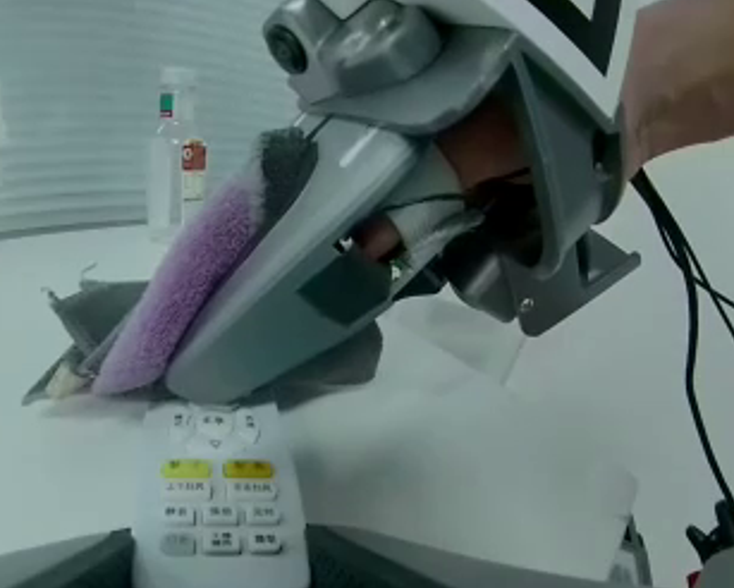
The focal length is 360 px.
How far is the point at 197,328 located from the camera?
3.60 inches

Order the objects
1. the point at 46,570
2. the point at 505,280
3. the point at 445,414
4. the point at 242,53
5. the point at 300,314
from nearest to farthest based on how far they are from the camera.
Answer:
the point at 46,570 → the point at 300,314 → the point at 505,280 → the point at 445,414 → the point at 242,53

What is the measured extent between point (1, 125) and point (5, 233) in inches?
5.83

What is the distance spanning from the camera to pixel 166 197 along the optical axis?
1.217 ft

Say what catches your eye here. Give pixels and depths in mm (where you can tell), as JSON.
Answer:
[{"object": "remote control", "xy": [218, 498], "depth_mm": 80}, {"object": "clear bottle", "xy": [173, 149]}]

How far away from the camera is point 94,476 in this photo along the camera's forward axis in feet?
0.289

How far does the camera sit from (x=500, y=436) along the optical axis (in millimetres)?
189

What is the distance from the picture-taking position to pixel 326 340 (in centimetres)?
9.9

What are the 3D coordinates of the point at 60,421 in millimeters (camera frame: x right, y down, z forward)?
(-122, 50, 104)

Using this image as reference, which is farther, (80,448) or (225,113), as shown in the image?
(225,113)

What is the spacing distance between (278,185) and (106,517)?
0.117 m

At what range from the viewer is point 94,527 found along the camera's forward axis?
7.2cm

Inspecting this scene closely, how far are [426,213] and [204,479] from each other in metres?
0.091

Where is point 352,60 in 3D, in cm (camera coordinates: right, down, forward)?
(0.0, -6.0, 9.2)

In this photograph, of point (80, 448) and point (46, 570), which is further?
point (80, 448)

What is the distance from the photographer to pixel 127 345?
0.086m

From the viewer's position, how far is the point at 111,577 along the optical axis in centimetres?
4.9

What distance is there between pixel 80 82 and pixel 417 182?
20.81 inches
